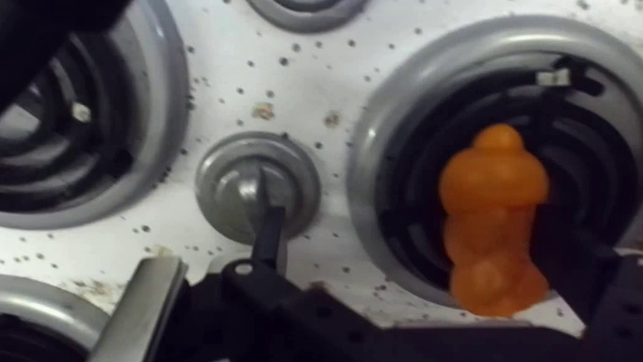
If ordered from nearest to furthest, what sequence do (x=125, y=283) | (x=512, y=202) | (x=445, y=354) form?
(x=445, y=354)
(x=512, y=202)
(x=125, y=283)

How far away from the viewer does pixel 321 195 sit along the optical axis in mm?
199

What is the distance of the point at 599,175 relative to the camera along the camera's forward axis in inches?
7.16

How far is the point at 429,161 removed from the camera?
180 mm

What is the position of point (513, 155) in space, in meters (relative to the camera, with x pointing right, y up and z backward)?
(0.070, 0.009, -0.163)

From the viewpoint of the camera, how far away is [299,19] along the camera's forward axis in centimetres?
17.1

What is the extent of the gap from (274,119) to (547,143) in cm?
11.0

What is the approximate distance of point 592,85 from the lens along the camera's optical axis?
170mm

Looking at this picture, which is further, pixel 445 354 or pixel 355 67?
pixel 355 67

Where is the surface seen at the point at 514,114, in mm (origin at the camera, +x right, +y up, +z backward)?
(75, 26, -175)

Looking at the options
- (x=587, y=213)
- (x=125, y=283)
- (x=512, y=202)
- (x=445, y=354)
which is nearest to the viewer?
(x=445, y=354)

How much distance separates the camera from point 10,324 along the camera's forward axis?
0.22 m

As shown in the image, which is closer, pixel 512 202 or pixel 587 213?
pixel 512 202

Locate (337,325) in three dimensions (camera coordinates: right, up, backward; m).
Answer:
(0.003, -0.027, -0.087)

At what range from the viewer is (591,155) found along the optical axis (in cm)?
17.9

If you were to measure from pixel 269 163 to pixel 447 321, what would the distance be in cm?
12.5

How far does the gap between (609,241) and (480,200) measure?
7.8 cm

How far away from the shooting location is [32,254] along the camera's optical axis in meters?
0.21

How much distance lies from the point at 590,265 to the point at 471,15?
0.334 ft

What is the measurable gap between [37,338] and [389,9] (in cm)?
21.6

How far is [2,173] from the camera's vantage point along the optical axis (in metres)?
0.18

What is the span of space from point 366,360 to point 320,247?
0.454ft

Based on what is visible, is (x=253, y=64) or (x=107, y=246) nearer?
(x=253, y=64)
